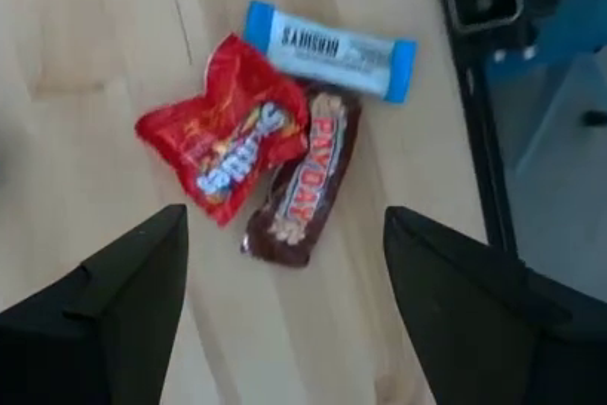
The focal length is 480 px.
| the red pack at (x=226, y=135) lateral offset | Left 2 centimeters. |
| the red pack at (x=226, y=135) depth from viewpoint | 23 centimeters. |
